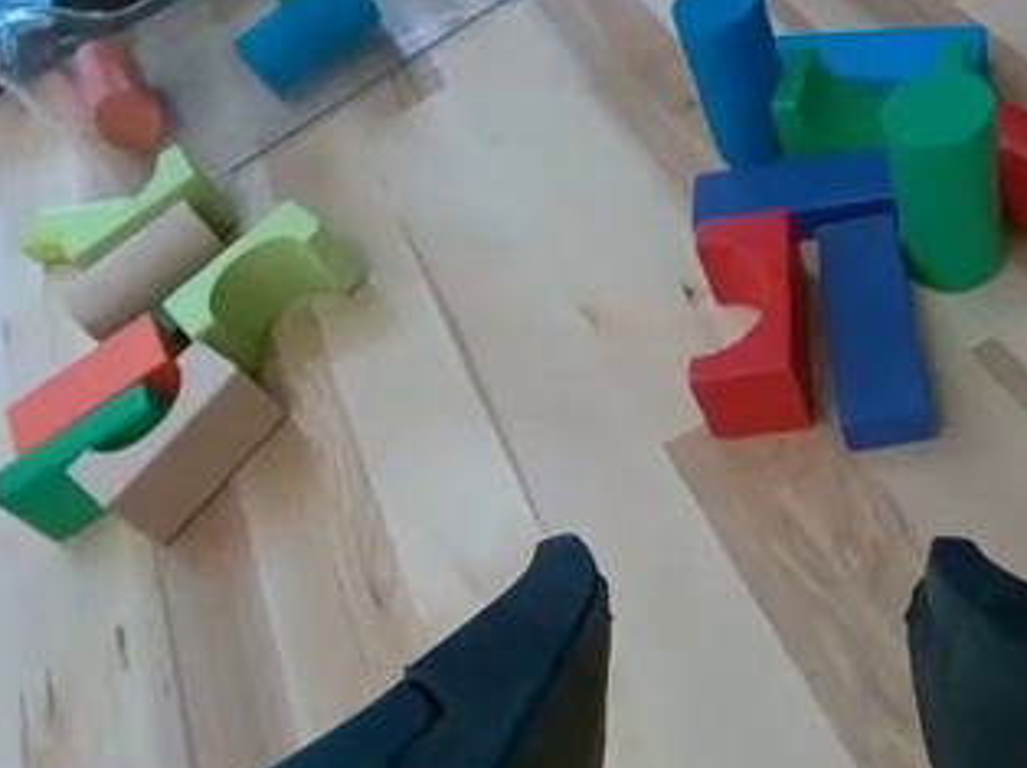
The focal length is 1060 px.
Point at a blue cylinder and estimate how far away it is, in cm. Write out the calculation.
Pixel: (724, 21)
Opposite edges: (694, 78), (777, 59)
Size in the image = √((777 - 694)² + (78 - 59)²) = 85 px
Physical size ≈ 2.7 cm
Distance from the camera = focal length · physical size / size in the image = 1060 · 2.7 / 85 = 33.7 cm
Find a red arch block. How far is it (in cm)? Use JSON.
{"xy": [747, 380], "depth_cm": 28.9}
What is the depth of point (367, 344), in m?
0.381
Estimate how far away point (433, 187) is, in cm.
42.1
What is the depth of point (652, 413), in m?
0.326
